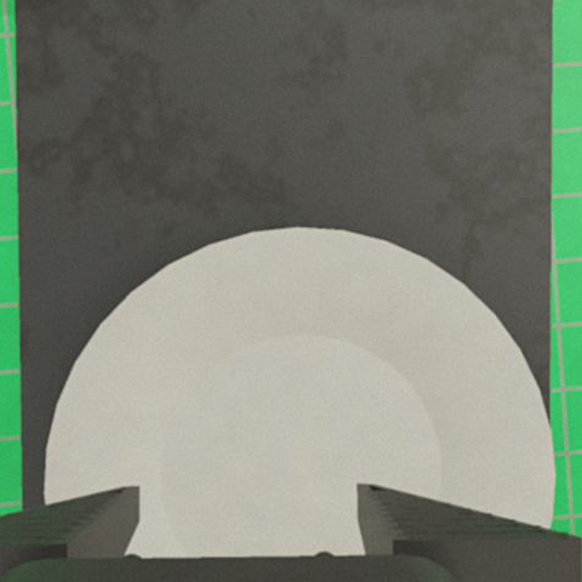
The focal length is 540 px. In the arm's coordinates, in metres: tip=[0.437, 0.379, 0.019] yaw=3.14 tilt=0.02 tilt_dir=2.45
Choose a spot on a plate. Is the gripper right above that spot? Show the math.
Plate: at (298, 399)
Going straight down, the gripper lands at: (259, 406)
Offset right in the picture ≈ 0.019 m
Offset up in the picture ≈ 0.003 m
Picture right, in the arm's axes = (cos(yaw), sin(yaw)) = (cos(3.14), sin(3.14)) = (-1.000, 0.002)
Picture up, in the arm's axes = (-sin(yaw), cos(yaw)) = (-0.002, -1.000)
Move = offset right × picture right + offset up × picture up = 0.019 × (-1.000, 0.002) + 0.003 × (-0.002, -1.000) = (-0.019, -0.003) m
New position = tip + move = (0.437, 0.379) + (-0.019, -0.003) = (0.418, 0.376) m
Distance to move = √((-0.019)² + (-0.003)²) = 0.019 m
Lined up (within 0.02 m)? 0.019 < 0.02, so yes
